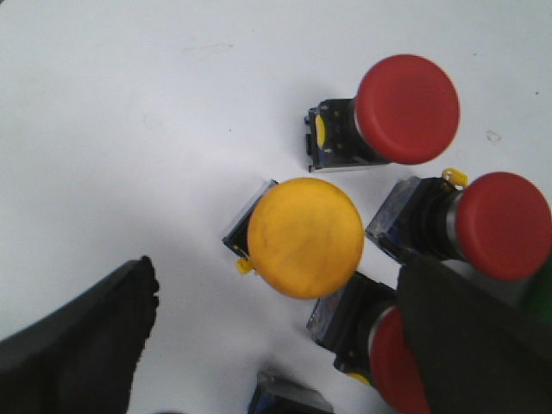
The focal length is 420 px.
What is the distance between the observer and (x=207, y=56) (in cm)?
20.9

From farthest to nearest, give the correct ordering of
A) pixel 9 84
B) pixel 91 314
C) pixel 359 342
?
pixel 9 84, pixel 359 342, pixel 91 314

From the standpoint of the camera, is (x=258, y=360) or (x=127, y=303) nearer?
(x=127, y=303)

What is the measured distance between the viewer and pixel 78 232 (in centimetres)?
19.0

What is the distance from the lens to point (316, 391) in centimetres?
20.7

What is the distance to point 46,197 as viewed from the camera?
0.616 ft

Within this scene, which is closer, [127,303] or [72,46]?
[127,303]

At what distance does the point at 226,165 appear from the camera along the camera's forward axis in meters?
0.206

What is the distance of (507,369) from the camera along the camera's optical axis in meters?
0.072

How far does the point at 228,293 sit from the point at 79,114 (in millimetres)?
107

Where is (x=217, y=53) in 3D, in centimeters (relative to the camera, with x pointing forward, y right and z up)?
(21.0, -2.9, 6.7)

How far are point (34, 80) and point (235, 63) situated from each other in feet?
0.298

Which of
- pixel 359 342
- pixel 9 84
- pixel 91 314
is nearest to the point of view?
pixel 91 314

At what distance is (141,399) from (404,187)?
0.157m

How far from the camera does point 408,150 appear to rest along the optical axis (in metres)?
0.145

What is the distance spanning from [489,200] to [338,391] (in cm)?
12.1

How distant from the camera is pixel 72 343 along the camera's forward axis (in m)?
0.074

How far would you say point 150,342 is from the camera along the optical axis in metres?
0.192

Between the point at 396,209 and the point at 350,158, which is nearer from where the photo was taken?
the point at 350,158

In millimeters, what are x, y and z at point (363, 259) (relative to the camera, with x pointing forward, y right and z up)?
(218, 45, -37)

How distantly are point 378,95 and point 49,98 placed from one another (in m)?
0.145

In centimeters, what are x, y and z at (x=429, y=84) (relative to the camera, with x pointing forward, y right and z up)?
(14.9, 5.4, 3.6)

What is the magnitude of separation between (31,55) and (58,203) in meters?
0.067
